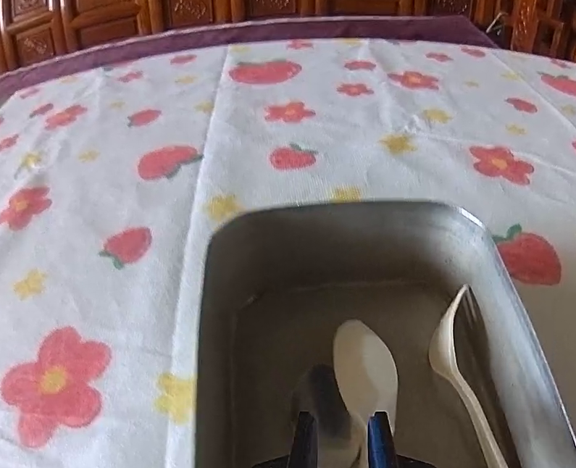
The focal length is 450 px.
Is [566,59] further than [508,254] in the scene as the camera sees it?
Yes

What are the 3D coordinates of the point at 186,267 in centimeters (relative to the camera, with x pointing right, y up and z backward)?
(-5.8, -1.8, -25.1)

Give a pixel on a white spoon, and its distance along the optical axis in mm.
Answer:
[363,374], 169 mm

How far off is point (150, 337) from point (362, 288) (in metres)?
0.112

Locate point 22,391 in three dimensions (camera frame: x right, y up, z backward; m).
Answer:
(-0.144, -0.074, -0.195)

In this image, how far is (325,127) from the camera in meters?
0.366

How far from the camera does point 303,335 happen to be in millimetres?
208

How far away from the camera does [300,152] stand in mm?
337

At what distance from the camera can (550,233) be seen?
0.852ft

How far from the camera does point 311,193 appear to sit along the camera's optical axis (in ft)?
0.968

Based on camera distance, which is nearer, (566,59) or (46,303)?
(46,303)

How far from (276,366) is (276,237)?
0.059 meters

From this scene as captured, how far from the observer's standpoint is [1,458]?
166 mm

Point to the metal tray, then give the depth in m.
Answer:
(511, 333), 0.156 m

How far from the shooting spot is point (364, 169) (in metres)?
0.316

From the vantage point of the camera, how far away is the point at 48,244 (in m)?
0.281

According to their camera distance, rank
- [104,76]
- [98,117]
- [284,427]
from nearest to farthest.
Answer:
[284,427], [98,117], [104,76]

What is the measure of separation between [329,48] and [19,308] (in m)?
0.457

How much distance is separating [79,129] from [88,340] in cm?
27.8
